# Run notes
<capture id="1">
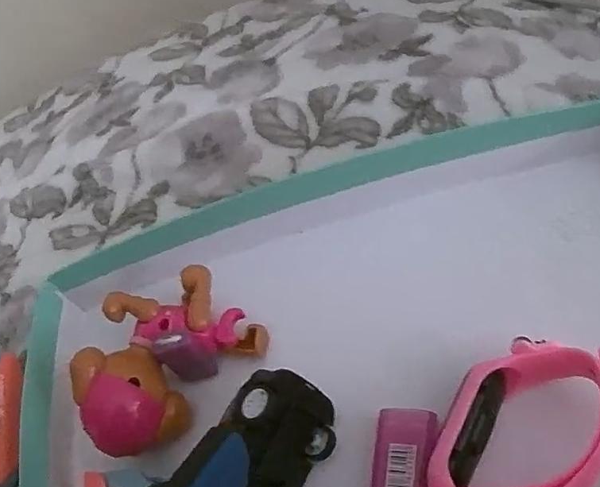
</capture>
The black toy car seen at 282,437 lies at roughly 14.0 cm from the camera.
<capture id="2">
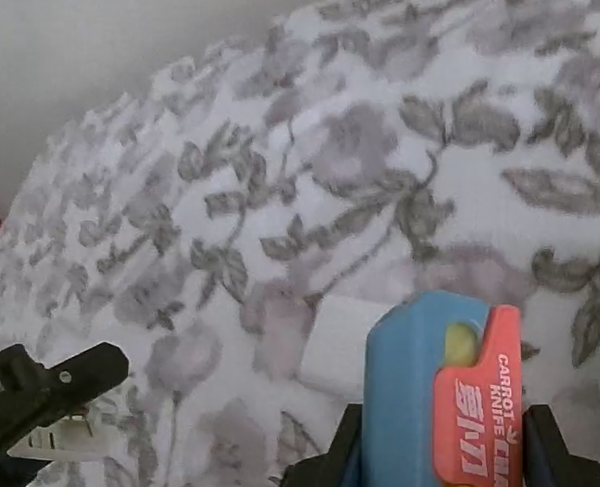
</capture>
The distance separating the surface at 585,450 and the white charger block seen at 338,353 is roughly 10.2 cm.
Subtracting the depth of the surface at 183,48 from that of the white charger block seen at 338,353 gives -38.2 cm.
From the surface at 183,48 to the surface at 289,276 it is 43.1 cm.
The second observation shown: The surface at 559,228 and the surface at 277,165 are 18.7 cm apart.
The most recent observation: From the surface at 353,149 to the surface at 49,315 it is 34.7 cm.
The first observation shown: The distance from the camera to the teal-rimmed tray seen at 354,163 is 19.6 cm.
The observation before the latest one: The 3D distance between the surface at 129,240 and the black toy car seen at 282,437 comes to 12.0 cm.
